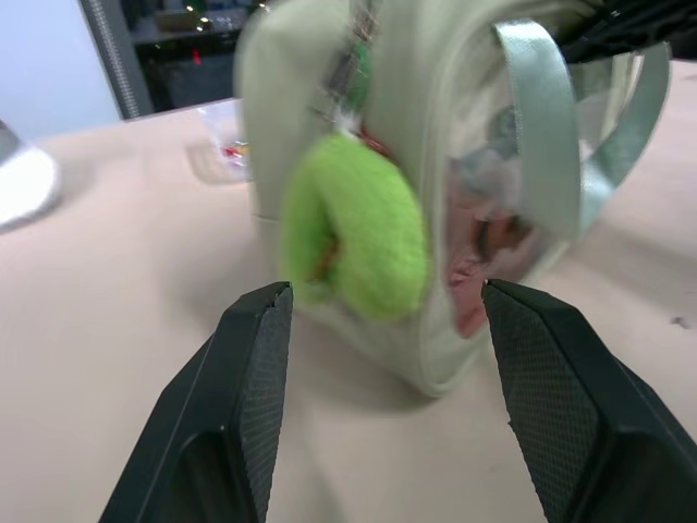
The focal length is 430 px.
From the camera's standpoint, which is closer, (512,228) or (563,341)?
(563,341)

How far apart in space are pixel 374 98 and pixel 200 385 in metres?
0.094

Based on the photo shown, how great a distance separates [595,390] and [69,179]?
489mm

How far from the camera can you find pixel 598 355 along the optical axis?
66 mm

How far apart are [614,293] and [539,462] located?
19.5 cm

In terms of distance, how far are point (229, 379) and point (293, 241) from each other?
0.081 m

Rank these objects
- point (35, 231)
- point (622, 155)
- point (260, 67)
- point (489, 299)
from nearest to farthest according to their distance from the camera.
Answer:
point (489, 299), point (260, 67), point (622, 155), point (35, 231)

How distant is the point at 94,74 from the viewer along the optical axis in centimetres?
71.3

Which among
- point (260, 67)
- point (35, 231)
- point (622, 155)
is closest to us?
point (260, 67)

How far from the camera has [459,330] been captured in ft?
0.555

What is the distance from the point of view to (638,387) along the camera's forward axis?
61 millimetres

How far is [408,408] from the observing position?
0.597 ft

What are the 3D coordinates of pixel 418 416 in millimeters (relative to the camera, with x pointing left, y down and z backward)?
(-29, 64, -178)

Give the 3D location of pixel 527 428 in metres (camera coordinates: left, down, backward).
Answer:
(-0.033, 0.031, -0.079)

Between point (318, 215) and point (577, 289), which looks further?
point (577, 289)

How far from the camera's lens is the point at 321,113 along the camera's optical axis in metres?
0.137

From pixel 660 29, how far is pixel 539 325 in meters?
0.161

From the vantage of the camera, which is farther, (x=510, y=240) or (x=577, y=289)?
(x=577, y=289)

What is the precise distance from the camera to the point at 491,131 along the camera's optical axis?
0.138 metres

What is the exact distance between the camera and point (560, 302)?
0.262 ft

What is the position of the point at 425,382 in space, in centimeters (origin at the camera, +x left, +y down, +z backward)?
(-2.9, 4.6, -16.3)

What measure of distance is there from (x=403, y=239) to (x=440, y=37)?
0.054 metres

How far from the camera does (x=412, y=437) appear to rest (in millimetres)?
170
